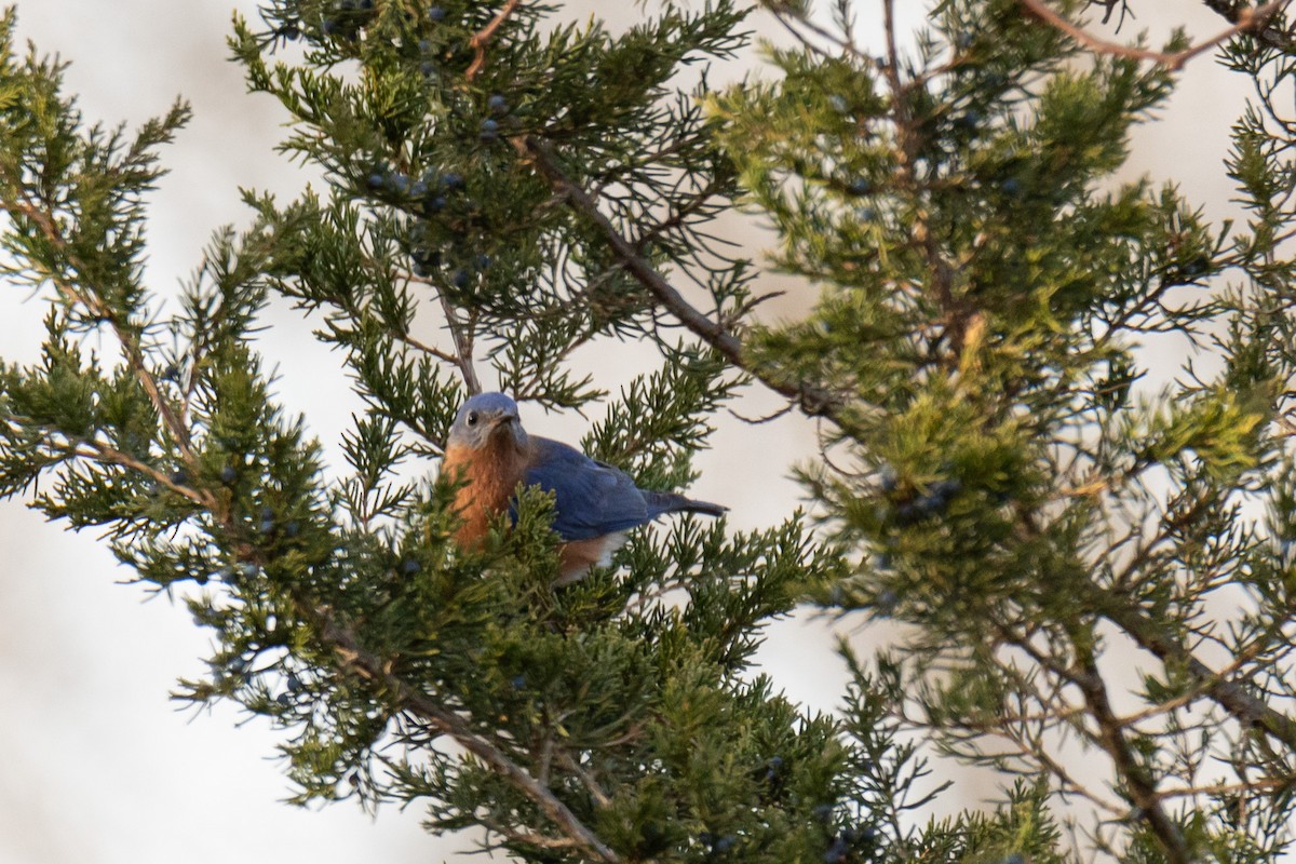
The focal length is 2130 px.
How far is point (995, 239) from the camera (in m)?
0.608
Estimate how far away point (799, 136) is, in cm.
60.6
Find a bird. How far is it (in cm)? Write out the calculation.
Location: (557, 473)
Edge pixels: (446, 444), (720, 514)
Apparent size = sqrt((720 - 446)^2 + (514 - 444)^2) = 283 px
Physical size ≈ 12.5 cm
Depth = focal length * physical size / apparent size = 2130 * 12.5 / 283 = 94.1 cm
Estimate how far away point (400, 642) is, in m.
0.653
